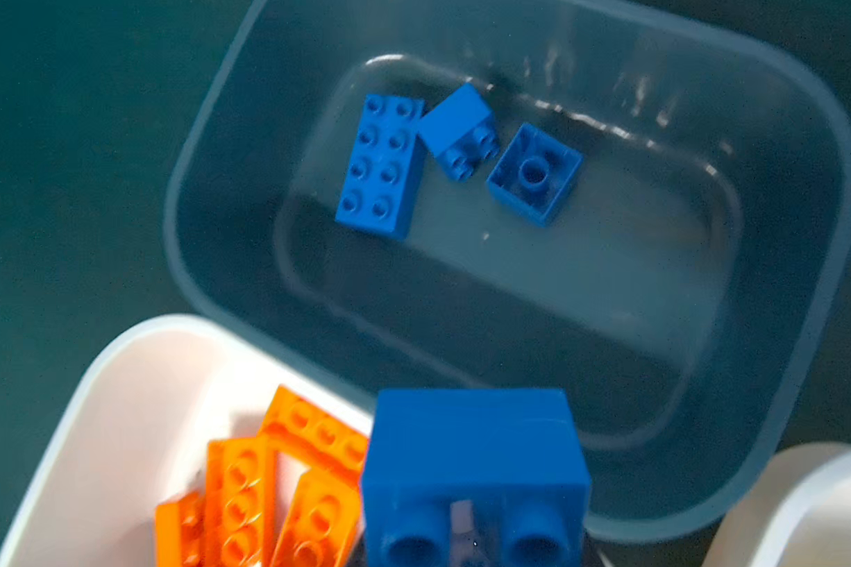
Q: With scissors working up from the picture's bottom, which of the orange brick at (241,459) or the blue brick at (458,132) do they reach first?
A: the orange brick
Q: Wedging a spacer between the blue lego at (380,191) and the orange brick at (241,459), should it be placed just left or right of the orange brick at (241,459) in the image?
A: right
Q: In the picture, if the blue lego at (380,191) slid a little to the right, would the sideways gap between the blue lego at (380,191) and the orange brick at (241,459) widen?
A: yes
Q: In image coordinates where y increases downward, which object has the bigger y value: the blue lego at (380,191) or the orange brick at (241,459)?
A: the orange brick
